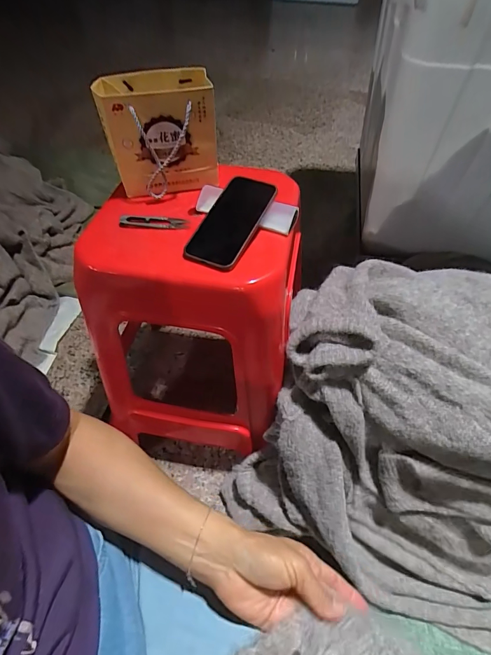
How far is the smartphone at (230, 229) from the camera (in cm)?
53.1
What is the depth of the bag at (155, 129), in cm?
57.9
